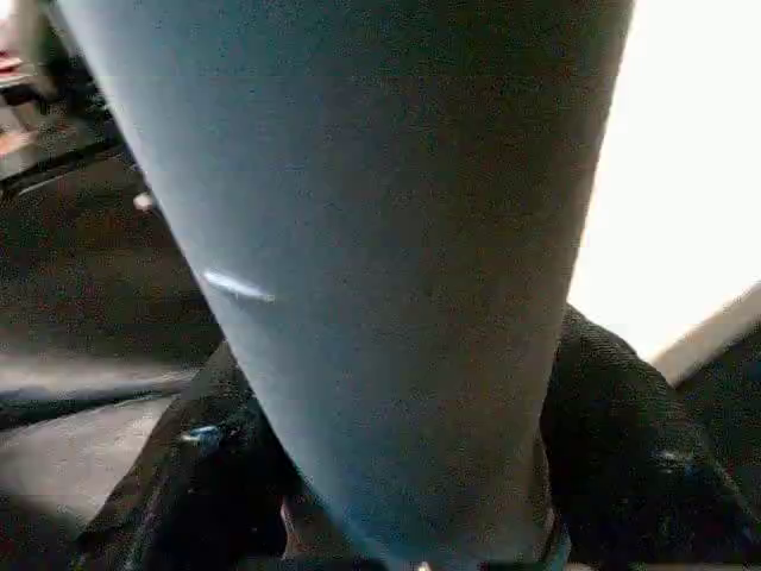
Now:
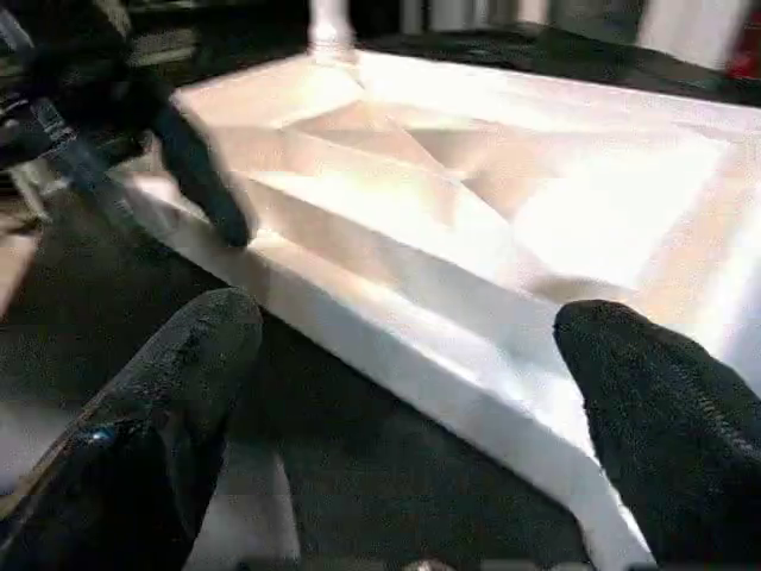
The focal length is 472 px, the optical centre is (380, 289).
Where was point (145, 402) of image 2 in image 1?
on the gripper
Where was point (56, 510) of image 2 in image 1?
on the gripper
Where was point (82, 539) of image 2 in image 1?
on the gripper
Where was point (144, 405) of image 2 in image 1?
on the gripper
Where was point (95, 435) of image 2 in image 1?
on the gripper
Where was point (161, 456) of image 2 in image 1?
on the gripper
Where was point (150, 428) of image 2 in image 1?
on the gripper
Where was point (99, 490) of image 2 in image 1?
on the gripper
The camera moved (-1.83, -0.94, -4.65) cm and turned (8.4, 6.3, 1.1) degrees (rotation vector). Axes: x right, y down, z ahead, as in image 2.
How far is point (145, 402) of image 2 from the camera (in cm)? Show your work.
In image 1: it moves with the camera, so can't triangulate
Estimated depth: about 6.6 cm
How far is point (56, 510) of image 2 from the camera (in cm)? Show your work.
In image 1: it moves with the camera, so can't triangulate
Estimated depth: about 5.3 cm
